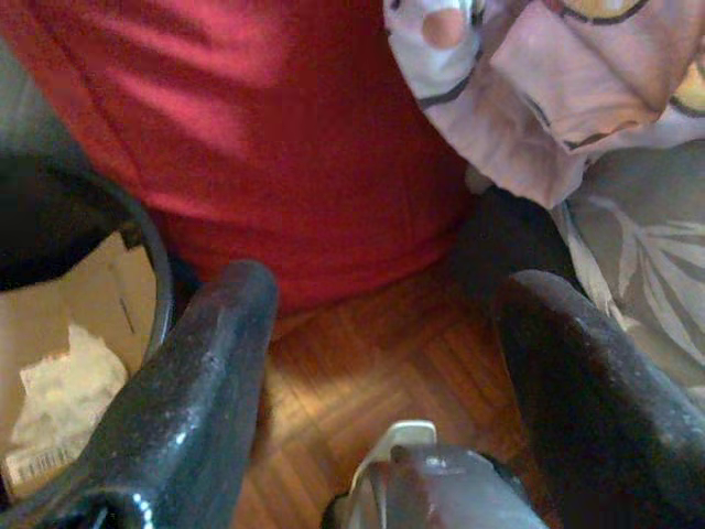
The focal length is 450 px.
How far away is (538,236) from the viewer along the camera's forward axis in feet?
1.400

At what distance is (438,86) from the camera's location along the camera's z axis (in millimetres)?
316

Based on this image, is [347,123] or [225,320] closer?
[225,320]

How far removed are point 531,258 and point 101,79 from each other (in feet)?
1.296

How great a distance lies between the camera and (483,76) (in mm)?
310

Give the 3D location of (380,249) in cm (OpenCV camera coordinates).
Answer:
(3.7, -1.8, 55.7)

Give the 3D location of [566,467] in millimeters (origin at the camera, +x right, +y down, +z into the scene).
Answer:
(36, 34, 73)

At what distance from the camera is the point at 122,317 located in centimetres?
43.7

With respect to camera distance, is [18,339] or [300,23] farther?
[18,339]

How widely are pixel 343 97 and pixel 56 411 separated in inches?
14.99

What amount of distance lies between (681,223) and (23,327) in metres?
0.595

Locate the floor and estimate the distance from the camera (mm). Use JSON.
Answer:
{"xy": [364, 352], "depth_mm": 607}

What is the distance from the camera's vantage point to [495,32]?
0.300 metres

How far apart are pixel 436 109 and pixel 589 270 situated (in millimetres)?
201

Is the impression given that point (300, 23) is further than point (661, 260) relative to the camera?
No

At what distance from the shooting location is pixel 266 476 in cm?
53.6

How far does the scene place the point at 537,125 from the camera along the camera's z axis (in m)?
0.313

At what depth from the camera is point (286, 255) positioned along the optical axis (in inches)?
19.30
